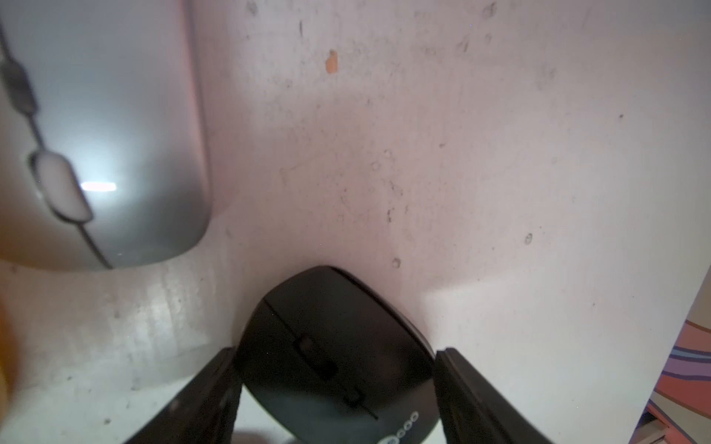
up/down move to align with the broad black plastic mouse at (369, 387) (tool frame): down: 5 mm
sideways offset of the broad black plastic mouse at (369, 387) from fingertips: right: 9 mm
